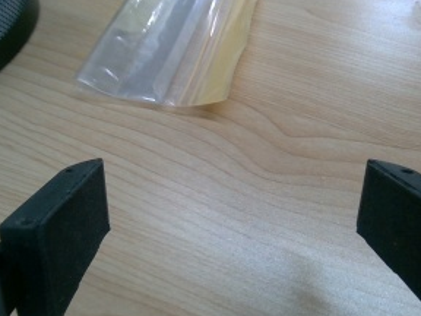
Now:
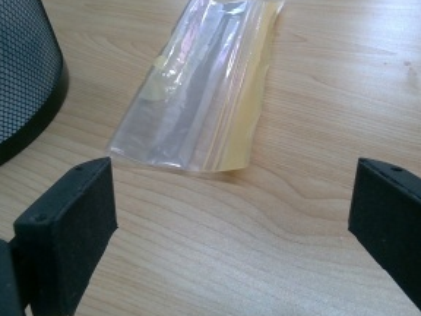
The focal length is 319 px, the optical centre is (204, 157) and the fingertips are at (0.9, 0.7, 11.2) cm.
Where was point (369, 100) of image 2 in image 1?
[367, 35]
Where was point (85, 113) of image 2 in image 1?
[55, 45]
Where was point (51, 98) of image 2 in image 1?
[17, 28]
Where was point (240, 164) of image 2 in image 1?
[218, 98]
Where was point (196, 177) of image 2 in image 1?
[171, 113]
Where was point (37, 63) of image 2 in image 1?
out of view
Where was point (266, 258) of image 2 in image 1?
[241, 196]
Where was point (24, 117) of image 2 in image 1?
out of view
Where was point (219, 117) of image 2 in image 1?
[201, 51]
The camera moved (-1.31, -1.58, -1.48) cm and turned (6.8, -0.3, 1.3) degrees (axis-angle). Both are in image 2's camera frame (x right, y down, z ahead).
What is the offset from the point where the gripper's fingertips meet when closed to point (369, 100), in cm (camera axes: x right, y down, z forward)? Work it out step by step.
Match in image 1: (367, 35)
Lens distortion: small
Without the rotation = (367, 35) rotated by (-6.8, 0.3, -1.3) degrees = (361, 73)
Parallax in y = 73 − 100 = -27 px
Pixels from centre = 73 − 157 = -84 px
Depth = (focal length × move down − pixels from centre × move ahead) ÷ parallax = (319 × (-1.58) − (-84) × (-1.48)) ÷ (-27) = (-504.02 − 124.32) ÷ (-27) = -628.34 ÷ (-27) = 23.3 cm
Right of the camera ≈ 12.2 cm
Down from the camera ≈ -4.2 cm
Offset = (right, down, depth) − fingertips = (12.2, -4.2, 23.3) − (0.9, 0.7, 11.2) = (11.3, -4.9, 12.1) cm
Is that point where the fingertips would close? no
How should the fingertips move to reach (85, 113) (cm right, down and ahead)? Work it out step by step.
Match in image 1: (55, 45)
Lens distortion: small
Without the rotation = (55, 45) rotated by (-6.8, 0.3, -1.3) degrees = (60, 89)
Parallax in x = 60 − 85 = -25 px
Pixels from centre = 60 − 204 = -144 px
Depth = (focal length × move right − pixels from centre × move ahead) ÷ parallax = (319 × (-1.31) − (-144) × (-1.48)) ÷ (-25) = (-417.89 − 213.12) ÷ (-25) = -631.01 ÷ (-25) = 25.2 cm
Right of the camera = (x − centre x) × depth ÷ focal length = (85 − 204) × 25.2 ÷ 319 = -9.4 cm
Down from the camera = (y − centre y) × depth ÷ focal length = (113 − 157) × 25.2 ÷ 319 = -3.5 cm
Offset = (right, down, depth) − fingertips = (-9.4, -3.5, 25.2) − (0.9, 0.7, 11.2) = (-10.3, -4.2, 14.0) cm
Is that point where the fingertips would close? no
